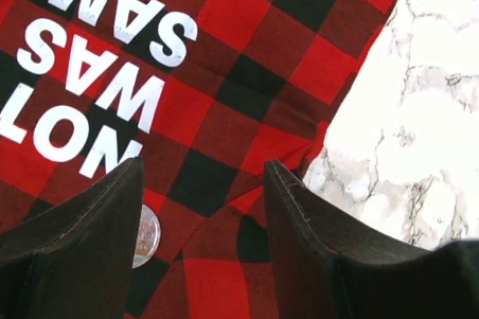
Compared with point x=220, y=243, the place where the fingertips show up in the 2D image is higher.
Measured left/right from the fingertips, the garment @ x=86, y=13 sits 3.3 inches to the left.
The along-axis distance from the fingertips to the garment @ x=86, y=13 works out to 6.0 inches.
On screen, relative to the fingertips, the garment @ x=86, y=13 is higher.
